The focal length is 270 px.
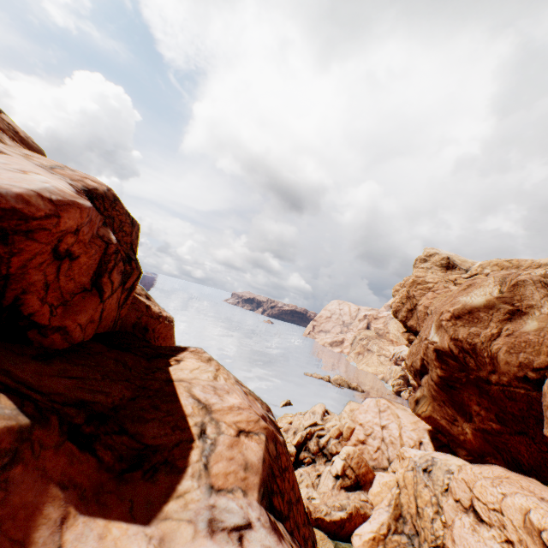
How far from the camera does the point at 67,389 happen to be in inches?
316

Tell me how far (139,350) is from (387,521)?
1066 inches

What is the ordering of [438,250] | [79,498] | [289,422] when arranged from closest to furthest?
[79,498], [289,422], [438,250]

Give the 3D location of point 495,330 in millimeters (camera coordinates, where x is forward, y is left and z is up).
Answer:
(19016, -15361, -3892)

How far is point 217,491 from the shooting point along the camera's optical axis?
25.4 feet

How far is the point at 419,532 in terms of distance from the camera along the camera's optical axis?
22.2m

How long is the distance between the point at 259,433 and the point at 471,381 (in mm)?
18637

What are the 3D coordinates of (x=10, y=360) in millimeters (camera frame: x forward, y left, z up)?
(7973, 7661, -2529)

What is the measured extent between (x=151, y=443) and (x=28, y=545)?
11.2 feet

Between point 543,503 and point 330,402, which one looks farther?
point 330,402

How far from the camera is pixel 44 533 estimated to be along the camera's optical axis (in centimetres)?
515

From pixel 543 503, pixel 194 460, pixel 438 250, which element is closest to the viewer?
pixel 194 460

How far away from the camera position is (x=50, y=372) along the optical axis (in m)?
8.41

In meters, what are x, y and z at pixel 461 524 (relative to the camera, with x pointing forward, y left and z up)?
(17.47, -11.98, -15.97)

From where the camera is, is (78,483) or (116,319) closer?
(78,483)

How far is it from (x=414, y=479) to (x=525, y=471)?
8.28 meters

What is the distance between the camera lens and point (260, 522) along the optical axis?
741 centimetres

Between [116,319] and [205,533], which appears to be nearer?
[205,533]

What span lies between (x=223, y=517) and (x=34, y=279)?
934 cm

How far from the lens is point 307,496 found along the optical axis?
27781mm

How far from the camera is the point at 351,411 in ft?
127

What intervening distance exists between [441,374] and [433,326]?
383 centimetres

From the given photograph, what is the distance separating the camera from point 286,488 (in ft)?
31.6
